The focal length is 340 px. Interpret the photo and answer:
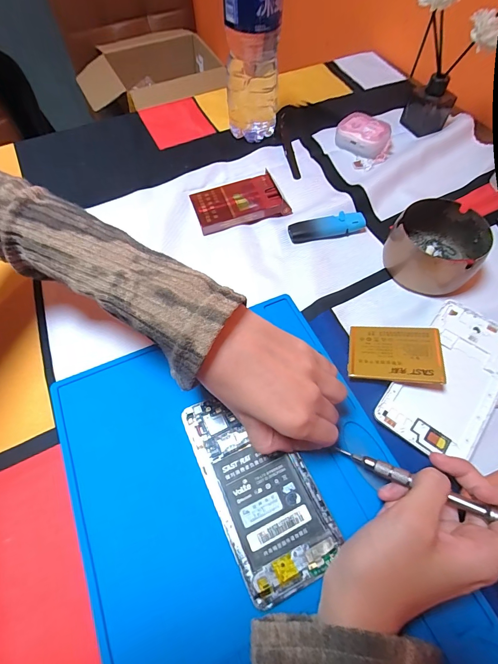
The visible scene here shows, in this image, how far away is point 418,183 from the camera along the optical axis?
1.362 ft

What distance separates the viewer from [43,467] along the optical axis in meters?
0.262

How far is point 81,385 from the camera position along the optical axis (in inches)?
11.54

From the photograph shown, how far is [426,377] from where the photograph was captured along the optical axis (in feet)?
0.895

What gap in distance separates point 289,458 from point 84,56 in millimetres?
1304

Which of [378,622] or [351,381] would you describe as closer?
[378,622]

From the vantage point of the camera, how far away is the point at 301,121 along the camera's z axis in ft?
1.604

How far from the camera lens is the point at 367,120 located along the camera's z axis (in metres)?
0.447

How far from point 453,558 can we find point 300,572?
3.72 inches

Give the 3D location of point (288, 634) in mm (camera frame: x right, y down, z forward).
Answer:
(21, 161, 183)

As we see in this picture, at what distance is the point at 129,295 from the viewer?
202 millimetres

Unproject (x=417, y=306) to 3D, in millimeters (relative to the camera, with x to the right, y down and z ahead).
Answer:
(165, -25, 336)

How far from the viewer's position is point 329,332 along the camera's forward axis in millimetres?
318

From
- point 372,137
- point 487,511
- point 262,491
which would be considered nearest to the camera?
point 487,511

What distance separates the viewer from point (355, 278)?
1.158ft

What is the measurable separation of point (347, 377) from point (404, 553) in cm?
13.8

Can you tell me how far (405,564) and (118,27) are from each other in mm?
1432

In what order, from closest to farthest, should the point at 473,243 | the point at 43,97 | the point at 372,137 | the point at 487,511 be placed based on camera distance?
the point at 487,511, the point at 473,243, the point at 372,137, the point at 43,97

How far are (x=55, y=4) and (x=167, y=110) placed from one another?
2.728 feet

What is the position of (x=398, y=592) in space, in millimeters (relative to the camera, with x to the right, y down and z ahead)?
(78, 135, 178)

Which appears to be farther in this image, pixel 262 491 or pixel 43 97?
pixel 43 97

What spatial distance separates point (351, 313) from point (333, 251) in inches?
3.18

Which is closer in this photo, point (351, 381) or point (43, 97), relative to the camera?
point (351, 381)
